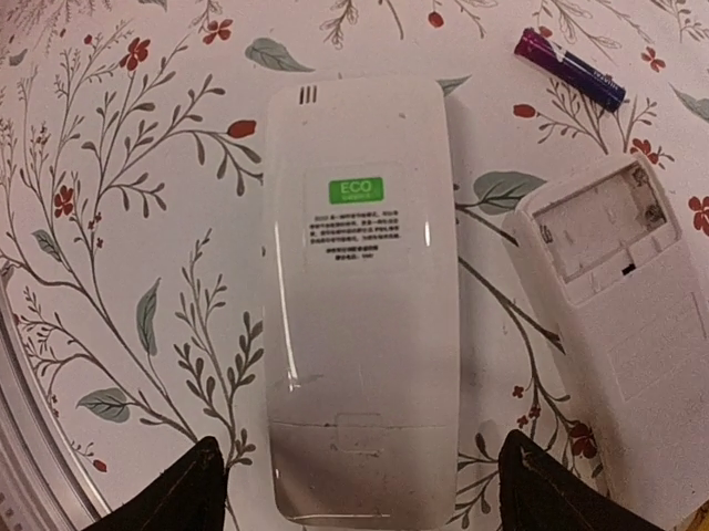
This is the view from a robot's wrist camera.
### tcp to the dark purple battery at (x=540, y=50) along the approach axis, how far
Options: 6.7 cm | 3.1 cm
6.7 cm

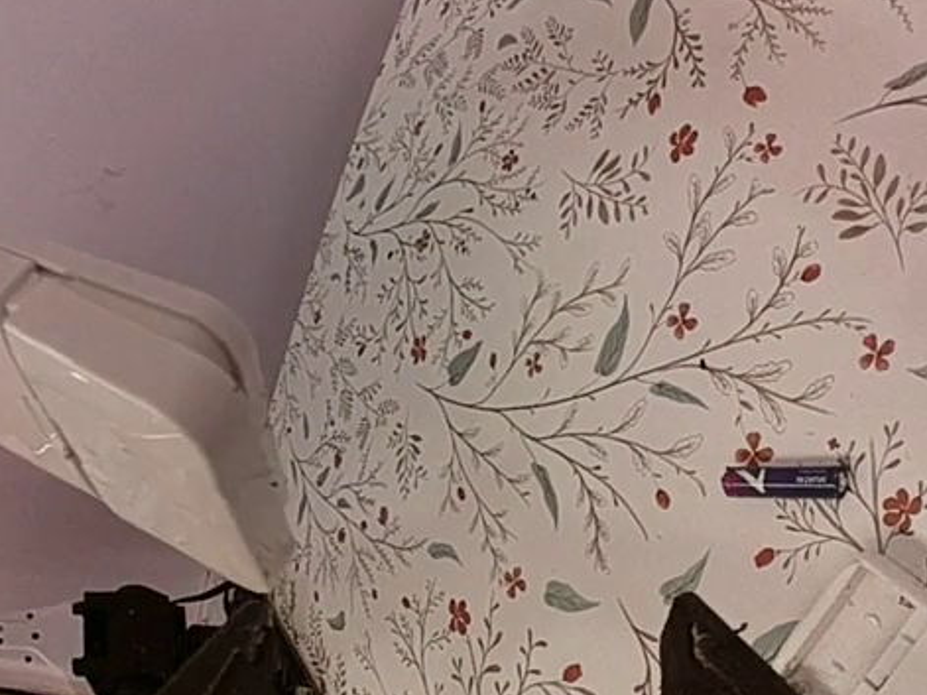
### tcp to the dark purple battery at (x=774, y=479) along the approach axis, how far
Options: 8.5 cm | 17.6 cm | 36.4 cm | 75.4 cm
8.5 cm

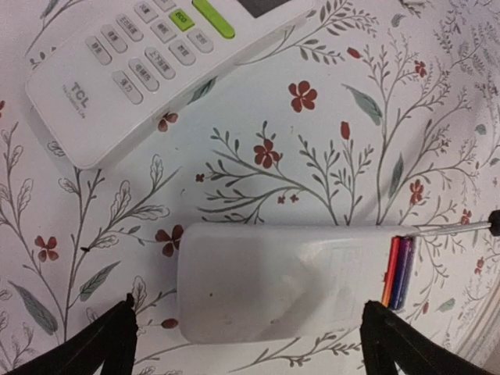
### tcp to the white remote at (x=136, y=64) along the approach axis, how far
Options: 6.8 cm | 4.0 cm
4.0 cm

